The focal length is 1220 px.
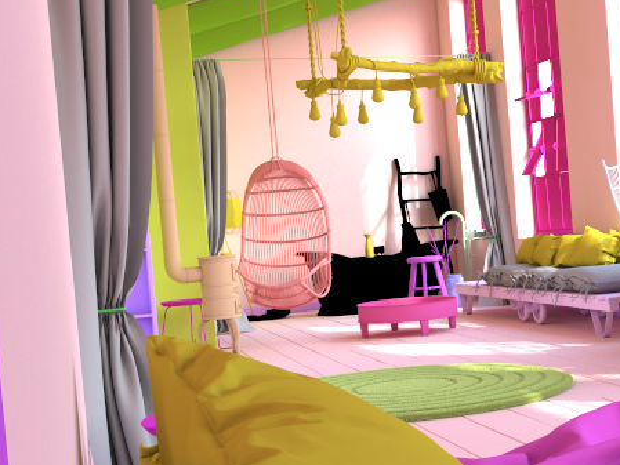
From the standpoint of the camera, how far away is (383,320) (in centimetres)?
1031

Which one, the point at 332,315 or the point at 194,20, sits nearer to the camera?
the point at 194,20

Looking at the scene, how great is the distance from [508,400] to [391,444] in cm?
477

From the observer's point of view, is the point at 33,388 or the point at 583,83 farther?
the point at 583,83

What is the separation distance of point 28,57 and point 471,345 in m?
8.36

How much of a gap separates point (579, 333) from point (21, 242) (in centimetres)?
911

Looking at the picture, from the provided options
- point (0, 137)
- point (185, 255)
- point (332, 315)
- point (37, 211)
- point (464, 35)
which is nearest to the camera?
point (0, 137)

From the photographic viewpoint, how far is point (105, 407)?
4.37m

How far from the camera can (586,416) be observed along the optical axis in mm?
2952

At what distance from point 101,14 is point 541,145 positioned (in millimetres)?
8676

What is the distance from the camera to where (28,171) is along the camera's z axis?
0.76m

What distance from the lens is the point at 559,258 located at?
10.3m

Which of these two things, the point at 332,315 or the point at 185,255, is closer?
the point at 185,255

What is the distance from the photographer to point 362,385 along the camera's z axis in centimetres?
710

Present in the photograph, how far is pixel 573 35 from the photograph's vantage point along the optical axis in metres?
11.0

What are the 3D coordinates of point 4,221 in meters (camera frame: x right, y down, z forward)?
(-0.11, 0.00, 0.46)

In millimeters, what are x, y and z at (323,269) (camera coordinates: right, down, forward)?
(127, 334, 10978)

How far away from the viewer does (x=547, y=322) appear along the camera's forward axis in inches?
415

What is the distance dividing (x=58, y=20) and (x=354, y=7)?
1061 centimetres

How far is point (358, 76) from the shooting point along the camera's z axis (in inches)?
584

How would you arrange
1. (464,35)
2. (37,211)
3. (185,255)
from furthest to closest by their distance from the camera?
(464,35)
(185,255)
(37,211)

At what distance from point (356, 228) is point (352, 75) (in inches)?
72.5

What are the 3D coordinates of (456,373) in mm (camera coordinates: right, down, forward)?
(869, 838, 7224)
